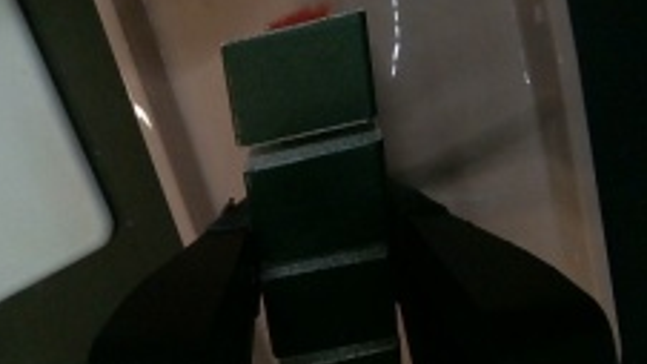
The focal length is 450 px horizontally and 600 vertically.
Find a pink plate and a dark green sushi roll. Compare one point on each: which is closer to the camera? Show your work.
Pink plate: pixel (476, 47), depth ≈ 16.7 cm
Dark green sushi roll: pixel (304, 127), depth ≈ 11.3 cm
Comparison: 11.3 < 16.7
Closer to the camera: dark green sushi roll
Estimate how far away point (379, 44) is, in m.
0.17
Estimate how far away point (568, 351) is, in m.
0.07
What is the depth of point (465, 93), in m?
0.17
